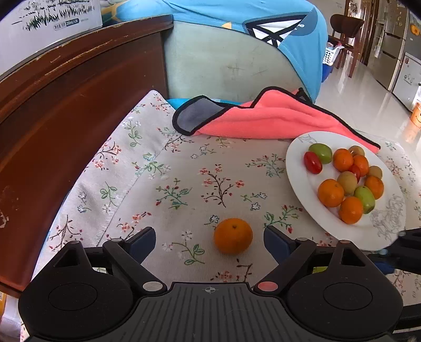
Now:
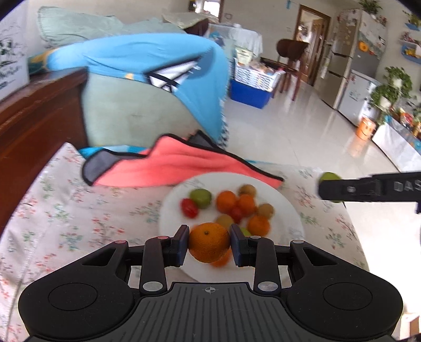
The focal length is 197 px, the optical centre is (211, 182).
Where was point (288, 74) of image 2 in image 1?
[344, 50]
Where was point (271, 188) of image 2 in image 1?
[372, 153]
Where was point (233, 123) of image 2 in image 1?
hidden
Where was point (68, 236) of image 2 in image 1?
[167, 190]
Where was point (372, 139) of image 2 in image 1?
out of view
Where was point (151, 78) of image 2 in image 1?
[253, 29]
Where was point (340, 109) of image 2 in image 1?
[394, 91]
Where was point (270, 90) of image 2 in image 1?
[331, 64]
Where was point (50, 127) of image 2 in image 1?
[134, 70]
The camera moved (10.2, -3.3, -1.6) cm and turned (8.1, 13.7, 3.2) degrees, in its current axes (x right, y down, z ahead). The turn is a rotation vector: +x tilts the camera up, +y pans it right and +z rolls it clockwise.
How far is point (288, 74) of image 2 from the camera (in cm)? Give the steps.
Same point in image 1: (344, 50)
Lens distortion: too large to triangulate
Depth ≈ 235.7 cm
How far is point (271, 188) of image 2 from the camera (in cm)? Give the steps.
Same point in image 1: (372, 153)
Lens distortion: too large to triangulate
Depth ≈ 32.5 cm
